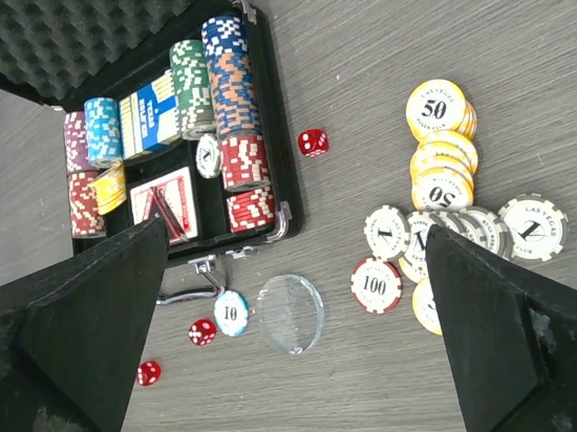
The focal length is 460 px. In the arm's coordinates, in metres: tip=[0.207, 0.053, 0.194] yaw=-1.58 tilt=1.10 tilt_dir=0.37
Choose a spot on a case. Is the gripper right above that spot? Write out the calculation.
Case: pixel (50, 12)
Where the gripper would land: (464, 229)
Error right in the image: about -0.322 m
Error up in the image: about 0.192 m
Image right, in the arm's axes = (cos(yaw), sin(yaw)) = (cos(-1.58), sin(-1.58)) = (-0.009, -1.000)
Image up, in the arm's axes = (-sin(yaw), cos(yaw)) = (1.000, -0.009)
Move = error right * image right + error up * image up = -0.322 * (-0.009, -1.000) + 0.192 * (1.000, -0.009) = (0.195, 0.320) m
Goal = tip + move = (0.207, 0.053) + (0.195, 0.320) = (0.402, 0.373) m
Length of the move = sqrt(0.195^2 + 0.320^2) = 0.375 m
Lined up (within 0.02 m)? 0.375 >= 0.02, so no
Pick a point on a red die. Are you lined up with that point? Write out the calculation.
Red die: pixel (314, 138)
Where the gripper would land: (464, 229)
Error right in the image: about -0.108 m
Error up in the image: about 0.070 m
Image right, in the arm's axes = (cos(yaw), sin(yaw)) = (cos(-1.58), sin(-1.58)) = (-0.009, -1.000)
Image up, in the arm's axes = (-sin(yaw), cos(yaw)) = (1.000, -0.009)
Move = error right * image right + error up * image up = -0.108 * (-0.009, -1.000) + 0.070 * (1.000, -0.009) = (0.071, 0.107) m
Goal = tip + move = (0.207, 0.053) + (0.071, 0.107) = (0.278, 0.160) m
Length of the move = sqrt(0.071^2 + 0.107^2) = 0.128 m
Lined up (within 0.02 m)? 0.128 >= 0.02, so no
